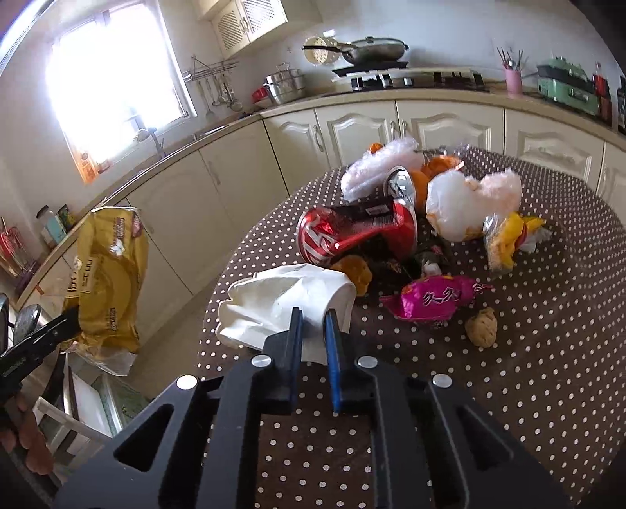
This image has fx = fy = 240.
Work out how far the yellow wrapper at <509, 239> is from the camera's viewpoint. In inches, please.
5.7 inches.
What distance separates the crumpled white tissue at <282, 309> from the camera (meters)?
0.135 meters.
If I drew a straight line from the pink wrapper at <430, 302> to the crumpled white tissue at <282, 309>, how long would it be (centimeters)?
9.2 centimeters.
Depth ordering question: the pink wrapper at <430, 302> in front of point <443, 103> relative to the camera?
Yep.
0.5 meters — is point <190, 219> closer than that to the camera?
Nope.
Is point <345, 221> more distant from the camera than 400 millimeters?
Nope.
